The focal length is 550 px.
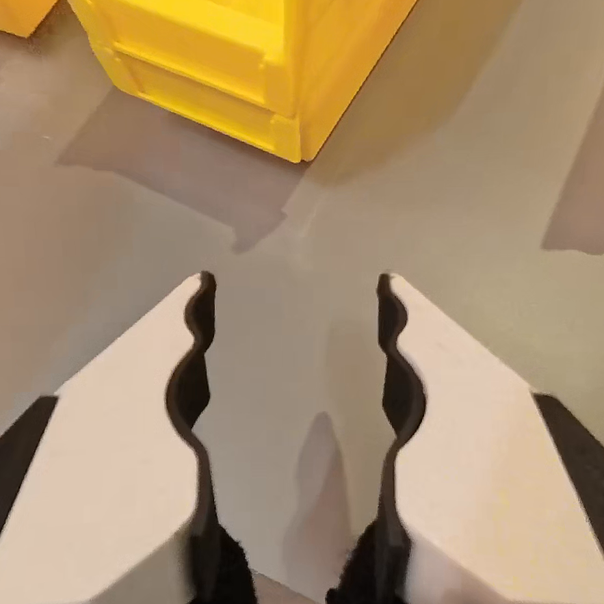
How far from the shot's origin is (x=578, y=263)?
0.744 feet

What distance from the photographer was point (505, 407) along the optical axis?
0.292 feet

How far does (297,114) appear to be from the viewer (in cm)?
20.4

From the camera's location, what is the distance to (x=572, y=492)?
0.074 meters

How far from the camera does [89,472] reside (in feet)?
0.254

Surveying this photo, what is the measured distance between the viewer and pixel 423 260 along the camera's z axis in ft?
0.768

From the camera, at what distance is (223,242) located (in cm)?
24.7

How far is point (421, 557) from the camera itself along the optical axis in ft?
0.219

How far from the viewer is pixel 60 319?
239 mm
